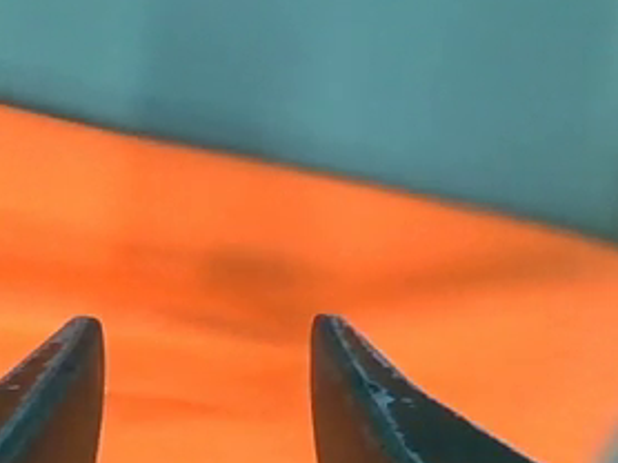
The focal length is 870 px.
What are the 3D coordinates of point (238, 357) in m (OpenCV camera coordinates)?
(-0.016, 0.027, 0.191)

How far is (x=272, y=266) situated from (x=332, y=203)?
18 mm

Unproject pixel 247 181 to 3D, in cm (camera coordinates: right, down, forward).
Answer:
(-1.3, -1.1, 18.4)

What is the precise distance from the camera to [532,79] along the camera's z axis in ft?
0.606

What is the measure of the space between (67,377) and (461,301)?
0.102 meters

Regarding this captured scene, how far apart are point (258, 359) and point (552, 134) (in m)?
0.078

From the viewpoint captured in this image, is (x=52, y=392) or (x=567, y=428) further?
(x=567, y=428)

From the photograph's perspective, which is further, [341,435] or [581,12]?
[581,12]

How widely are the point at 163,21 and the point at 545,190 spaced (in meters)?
0.088

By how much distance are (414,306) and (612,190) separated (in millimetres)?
48

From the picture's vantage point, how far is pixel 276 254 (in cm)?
18.7

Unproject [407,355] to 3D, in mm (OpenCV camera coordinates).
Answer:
(21, 27, 193)

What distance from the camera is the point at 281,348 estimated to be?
0.191 m

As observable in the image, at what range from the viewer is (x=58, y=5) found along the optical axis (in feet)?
0.577

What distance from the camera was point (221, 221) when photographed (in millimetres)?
185

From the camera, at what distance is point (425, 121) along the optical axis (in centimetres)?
18.5

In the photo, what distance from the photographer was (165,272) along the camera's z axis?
186 mm

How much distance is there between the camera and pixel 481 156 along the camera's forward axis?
0.187 m

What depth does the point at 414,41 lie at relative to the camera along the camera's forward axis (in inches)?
7.16

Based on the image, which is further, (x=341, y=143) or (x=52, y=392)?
(x=341, y=143)

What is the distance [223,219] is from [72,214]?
0.106 feet
